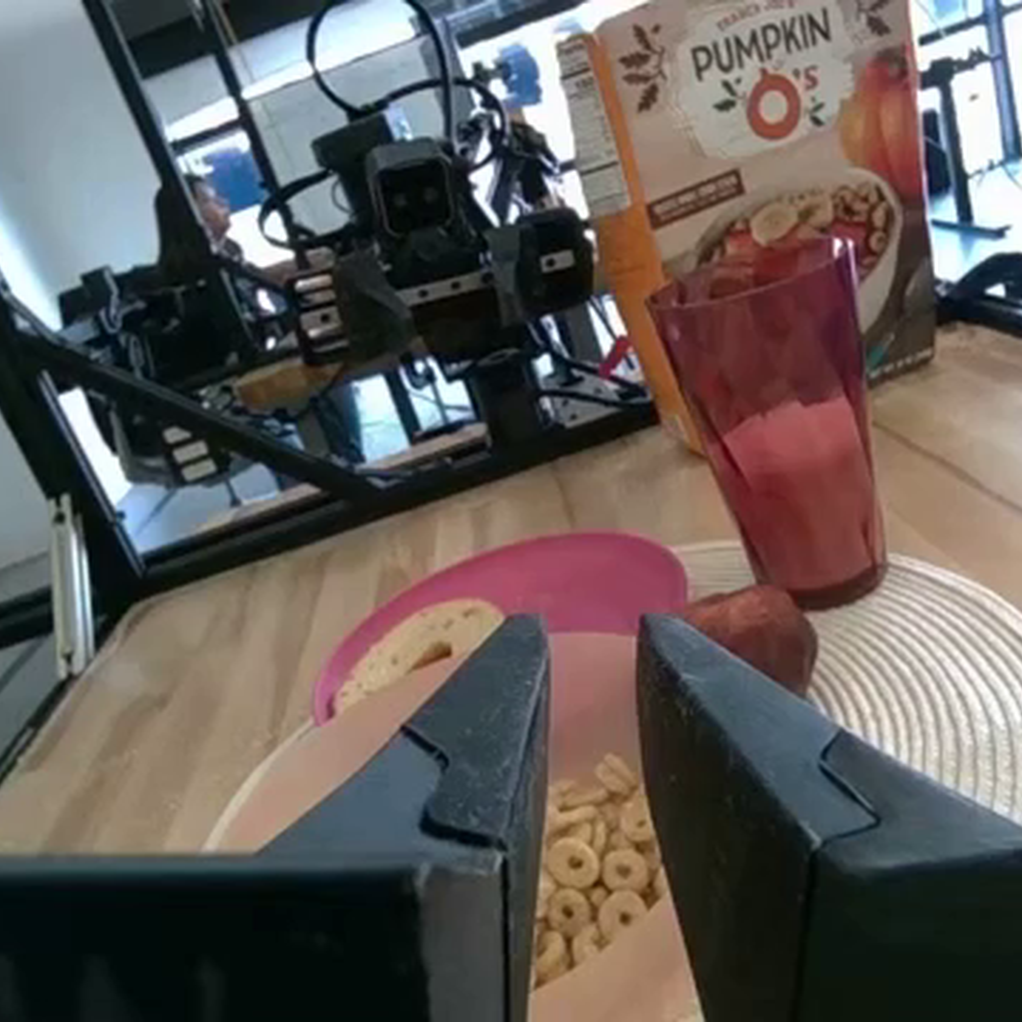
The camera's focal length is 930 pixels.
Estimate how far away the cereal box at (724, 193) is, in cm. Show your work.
Physical size ~ 22.8 cm
Endpoints: (592, 204), (920, 177)
Apparent size = sqrt((920 - 592)**2 + (204 - 177)**2) = 329 px
Depth = focal length * physical size / apparent size = 930 * 22.8 / 329 = 64.4 cm
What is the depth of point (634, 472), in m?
0.682
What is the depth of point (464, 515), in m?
0.726
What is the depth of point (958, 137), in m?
4.527
